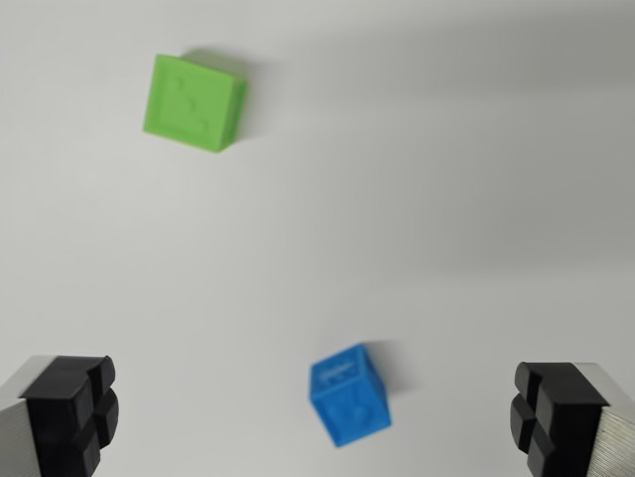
distance camera the spot at (154, 108)
(in cm) Just the number.
=> 35.0
Looking at this photo, what's the depth of the spot at (577, 230) (cm)? Just the number.
=> 42.5
In this photo, does the spot at (161, 78) lie less than 20 cm from the point the shot was taken from? (Y/N)
=> N
Work out whether the spot at (428, 390) or the spot at (413, 104) is the more distant one.
=> spot at (428, 390)
Check whether the distance from the camera to the spot at (200, 251) exceeds 90 cm. (Y/N)
=> N
Estimate how far from the lens the spot at (458, 84) is. (in cm) Just the number.
=> 39.3
Can you estimate how far the spot at (428, 390) is from the spot at (413, 104) (cm)? Just the number.
=> 25.9
